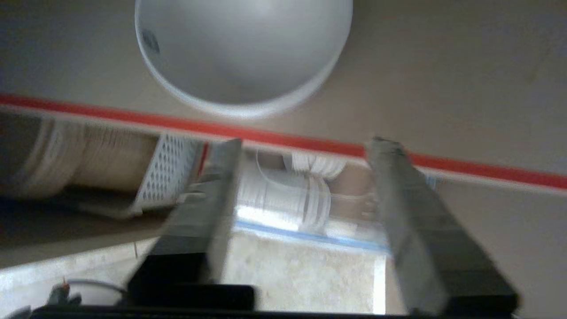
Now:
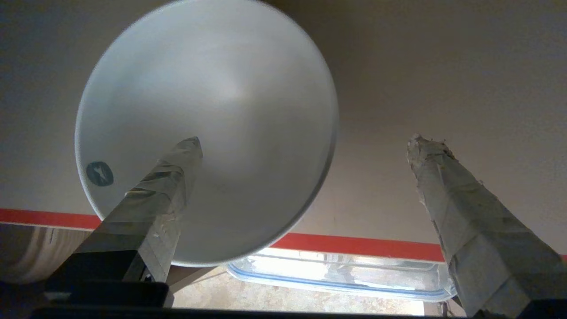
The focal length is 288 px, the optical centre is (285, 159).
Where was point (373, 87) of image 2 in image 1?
[372, 31]
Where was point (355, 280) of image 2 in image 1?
[330, 233]
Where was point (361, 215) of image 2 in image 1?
[352, 127]
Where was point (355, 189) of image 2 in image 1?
[349, 106]
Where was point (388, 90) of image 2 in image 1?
[383, 34]
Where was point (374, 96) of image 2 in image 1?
[372, 38]
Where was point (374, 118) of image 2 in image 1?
[370, 54]
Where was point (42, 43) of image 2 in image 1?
out of view
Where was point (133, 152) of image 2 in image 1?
[175, 38]
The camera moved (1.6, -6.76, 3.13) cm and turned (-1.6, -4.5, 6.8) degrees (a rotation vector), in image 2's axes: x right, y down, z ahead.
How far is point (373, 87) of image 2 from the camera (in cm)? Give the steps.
In image 1: (372, 31)
Lens distortion: small
Corrected for the turn = (372, 31) rotated by (1.6, 4.5, -6.8) degrees = (382, 7)
Shift in y = 7 - 87 = -80 px
Pixels from centre = 7 - 159 = -152 px
Depth = (focal length * move down - pixels from centre * move ahead) / shift = (288 * (-6.76) - (-152) * 3.13) / (-80) = (-1946.88 - (-475.76)) / (-80) = -1471.12 / (-80) = 18.4 cm
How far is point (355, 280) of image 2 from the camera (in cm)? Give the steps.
In image 1: (330, 233)
Lens distortion: small
Corrected for the turn = (330, 233) rotated by (1.6, 4.5, -6.8) degrees = (361, 218)
Shift in y = 218 - 280 = -62 px
Pixels from centre = 218 - 159 = 59 px
Depth = (focal length * move down - pixels from centre * move ahead) / shift = (288 * (-6.76) - 59 * 3.13) / (-62) = (-1946.88 - 184.67) / (-62) = -2131.55 / (-62) = 34.4 cm
